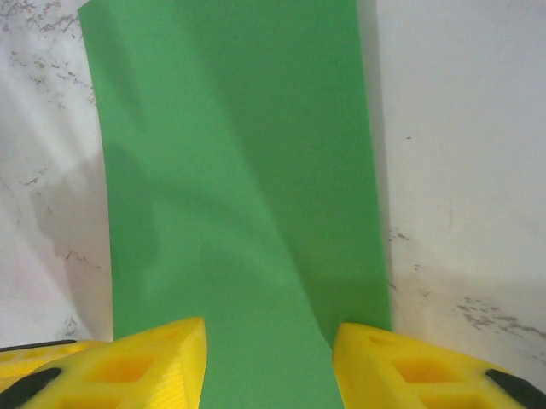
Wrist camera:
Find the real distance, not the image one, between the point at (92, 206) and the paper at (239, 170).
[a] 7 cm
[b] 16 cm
[a] 7 cm
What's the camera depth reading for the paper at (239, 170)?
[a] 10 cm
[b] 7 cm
[a] 10 cm
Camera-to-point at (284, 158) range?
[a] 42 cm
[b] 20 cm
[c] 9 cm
[c] 9 cm
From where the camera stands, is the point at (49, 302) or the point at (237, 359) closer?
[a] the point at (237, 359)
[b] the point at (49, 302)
[a] the point at (237, 359)
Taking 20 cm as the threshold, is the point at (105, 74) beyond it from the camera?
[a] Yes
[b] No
[b] No
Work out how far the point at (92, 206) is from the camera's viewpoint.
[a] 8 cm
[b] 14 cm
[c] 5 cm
[b] 14 cm
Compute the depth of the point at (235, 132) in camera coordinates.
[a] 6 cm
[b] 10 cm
[b] 10 cm
